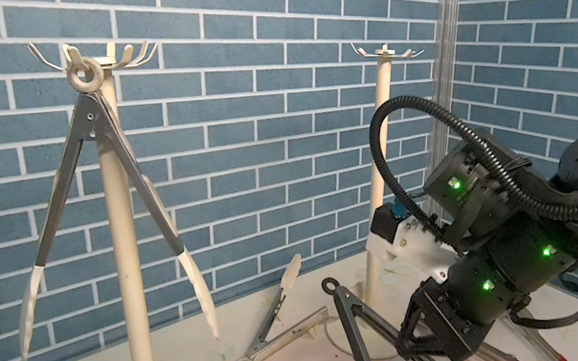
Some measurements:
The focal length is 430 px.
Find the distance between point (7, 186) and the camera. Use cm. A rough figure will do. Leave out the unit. 60
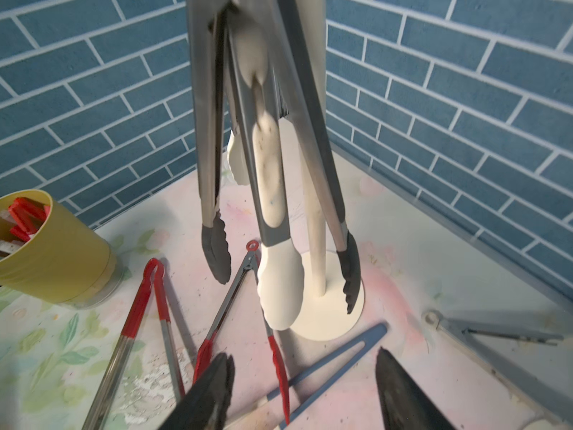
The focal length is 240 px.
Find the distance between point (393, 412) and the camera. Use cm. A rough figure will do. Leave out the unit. 7
